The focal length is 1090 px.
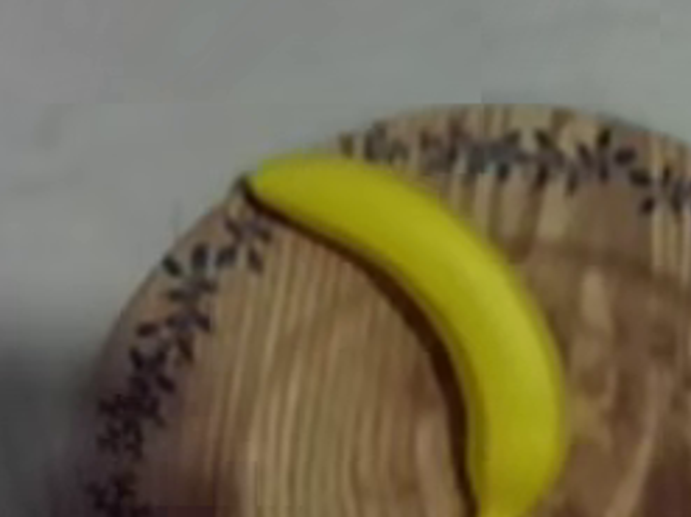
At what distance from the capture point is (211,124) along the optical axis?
0.421 meters

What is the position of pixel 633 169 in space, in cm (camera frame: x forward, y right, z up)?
(41.1, 11.2, 3.5)

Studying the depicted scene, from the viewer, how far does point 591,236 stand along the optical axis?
0.407 metres

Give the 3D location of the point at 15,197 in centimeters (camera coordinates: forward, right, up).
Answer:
(41.1, -13.0, 2.4)

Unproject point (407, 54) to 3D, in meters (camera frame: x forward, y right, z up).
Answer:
(0.431, 0.024, 0.082)

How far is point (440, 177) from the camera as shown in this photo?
0.413m

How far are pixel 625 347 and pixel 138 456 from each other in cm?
18.5

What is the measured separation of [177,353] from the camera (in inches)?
15.50

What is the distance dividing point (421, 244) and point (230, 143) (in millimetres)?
86

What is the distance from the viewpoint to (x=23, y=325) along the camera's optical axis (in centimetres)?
39.9

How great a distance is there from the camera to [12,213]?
16.11 inches

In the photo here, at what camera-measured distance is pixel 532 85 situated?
42.8cm

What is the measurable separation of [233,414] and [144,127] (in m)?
0.118

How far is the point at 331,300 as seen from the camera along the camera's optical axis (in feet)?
1.310

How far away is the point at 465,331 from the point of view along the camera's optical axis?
1.268 feet

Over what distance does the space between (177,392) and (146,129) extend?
0.341 feet

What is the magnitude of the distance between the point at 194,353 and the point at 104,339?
3.5 centimetres

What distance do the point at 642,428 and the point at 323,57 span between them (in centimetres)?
19.2
